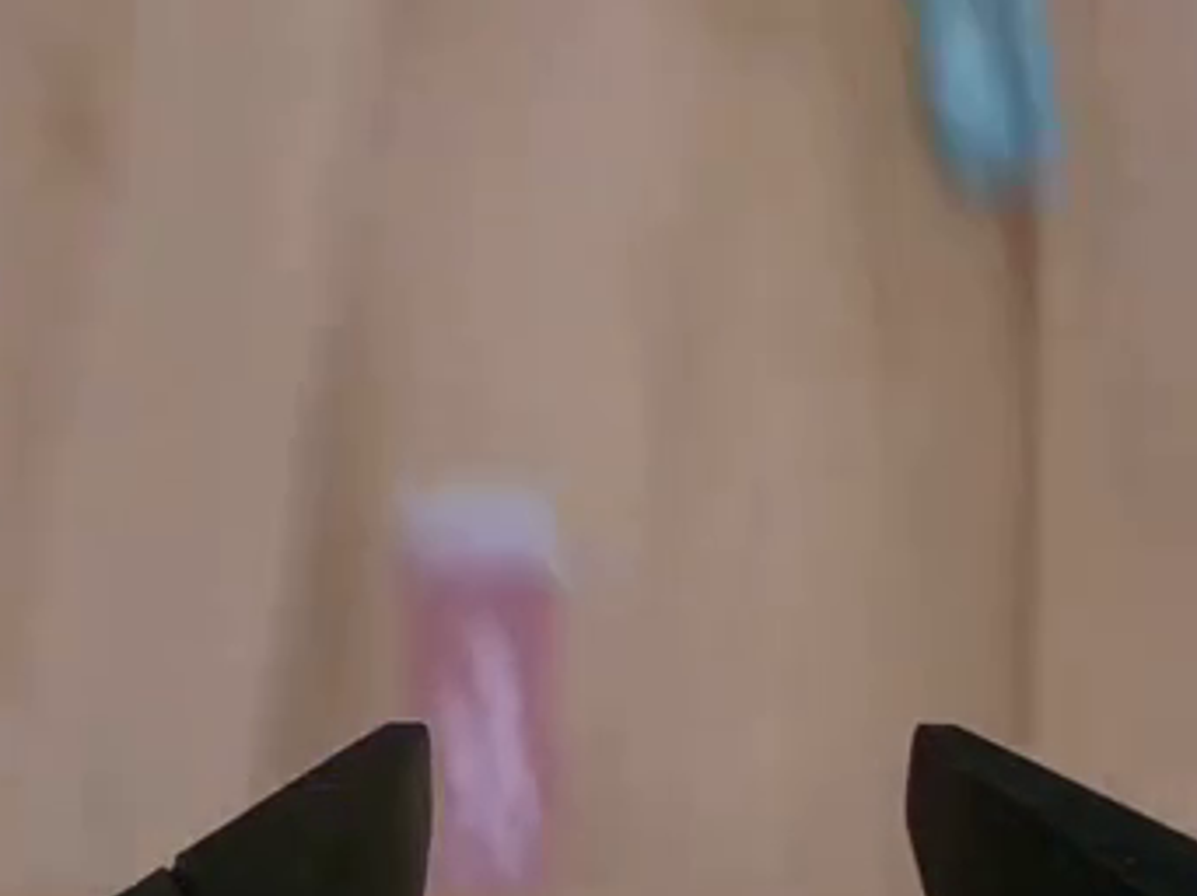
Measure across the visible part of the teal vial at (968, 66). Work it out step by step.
True span ≈ 2.5 cm
Endpoints: (917, 73), (1052, 56)
Span in the image = sqrt((1052 - 917)^2 + (73 - 56)^2) = 136 px
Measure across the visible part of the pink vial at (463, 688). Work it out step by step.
True span ≈ 2.4 cm
Endpoints: (416, 692), (549, 683)
Span in the image = sqrt((549 - 416)^2 + (692 - 683)^2) = 133 px
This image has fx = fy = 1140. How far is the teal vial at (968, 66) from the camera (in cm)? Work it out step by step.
Distance = focal length * true span / span in the image = 1140 * 2.5 / 136 = 21.0 cm
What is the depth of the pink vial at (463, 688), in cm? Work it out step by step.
Distance = focal length * true span / span in the image = 1140 * 2.4 / 133 = 20.6 cm
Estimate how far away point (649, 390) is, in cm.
21.6
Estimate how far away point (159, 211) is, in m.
0.216
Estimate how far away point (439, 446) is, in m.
0.211
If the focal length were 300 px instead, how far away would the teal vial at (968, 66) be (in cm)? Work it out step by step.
Distance = focal length * true span / span in the image = 300 * 2.5 / 136 = 5.5 cm
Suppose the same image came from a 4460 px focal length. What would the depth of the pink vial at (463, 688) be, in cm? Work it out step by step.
Distance = focal length * true span / span in the image = 4460 * 2.4 / 133 = 80.5 cm
